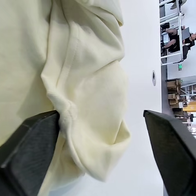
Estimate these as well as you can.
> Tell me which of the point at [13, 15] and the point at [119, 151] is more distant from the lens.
It would be the point at [119, 151].
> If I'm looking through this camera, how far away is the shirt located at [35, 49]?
102 mm.
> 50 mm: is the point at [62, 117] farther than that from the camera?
Yes
